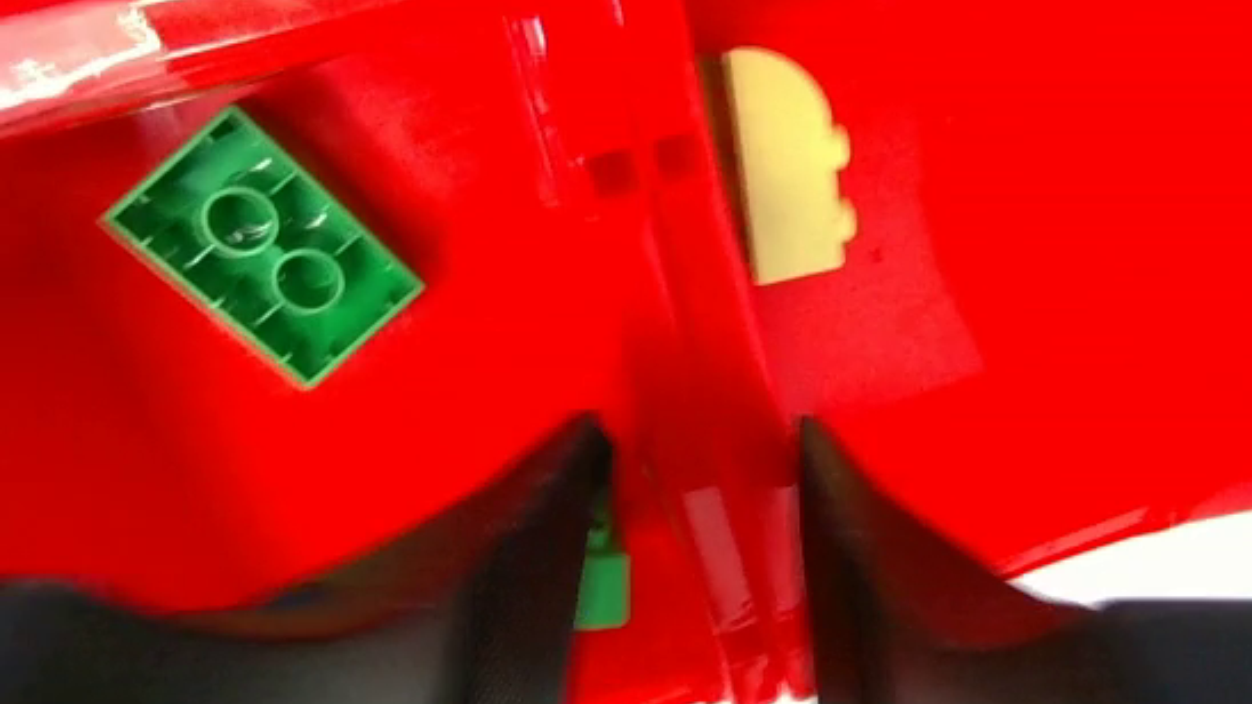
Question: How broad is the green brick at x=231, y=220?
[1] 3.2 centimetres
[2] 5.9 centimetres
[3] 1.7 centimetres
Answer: 1

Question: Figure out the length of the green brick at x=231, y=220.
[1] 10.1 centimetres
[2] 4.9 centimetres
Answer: 2

